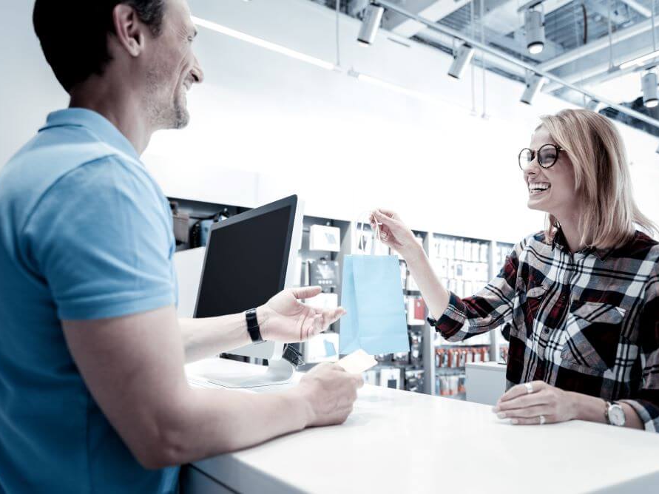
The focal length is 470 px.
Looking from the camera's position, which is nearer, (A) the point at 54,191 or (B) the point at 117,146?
(A) the point at 54,191

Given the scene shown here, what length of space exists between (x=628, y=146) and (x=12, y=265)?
10.6m

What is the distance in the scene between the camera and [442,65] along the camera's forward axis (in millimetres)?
6478

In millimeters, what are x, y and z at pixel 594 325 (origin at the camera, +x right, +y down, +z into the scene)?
(749, 221, 1369)

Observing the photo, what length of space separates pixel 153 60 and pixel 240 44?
14.1 feet

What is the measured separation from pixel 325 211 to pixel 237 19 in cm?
215

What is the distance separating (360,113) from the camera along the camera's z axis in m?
5.69

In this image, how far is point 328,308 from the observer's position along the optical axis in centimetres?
123

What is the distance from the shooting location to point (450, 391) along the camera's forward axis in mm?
5587

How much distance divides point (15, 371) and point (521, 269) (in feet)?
4.92

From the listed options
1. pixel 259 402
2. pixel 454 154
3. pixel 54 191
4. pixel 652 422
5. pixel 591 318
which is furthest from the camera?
pixel 454 154

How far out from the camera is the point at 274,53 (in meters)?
5.02

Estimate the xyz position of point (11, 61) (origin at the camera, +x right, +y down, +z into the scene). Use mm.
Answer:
(-2437, -1420, 3562)

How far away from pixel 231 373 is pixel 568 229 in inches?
47.6

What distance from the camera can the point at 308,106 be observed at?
5.26 metres

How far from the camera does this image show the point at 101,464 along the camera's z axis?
25.7 inches

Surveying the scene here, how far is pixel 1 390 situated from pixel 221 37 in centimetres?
464

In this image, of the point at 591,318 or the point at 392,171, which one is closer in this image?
the point at 591,318

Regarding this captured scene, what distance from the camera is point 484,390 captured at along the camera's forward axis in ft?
10.8

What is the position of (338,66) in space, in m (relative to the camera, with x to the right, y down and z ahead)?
(0.08, -1.58, 4.18)

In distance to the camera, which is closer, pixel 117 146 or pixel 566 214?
pixel 117 146

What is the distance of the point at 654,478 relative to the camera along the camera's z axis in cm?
66

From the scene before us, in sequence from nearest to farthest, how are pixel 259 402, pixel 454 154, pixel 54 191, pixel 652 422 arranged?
1. pixel 54 191
2. pixel 259 402
3. pixel 652 422
4. pixel 454 154
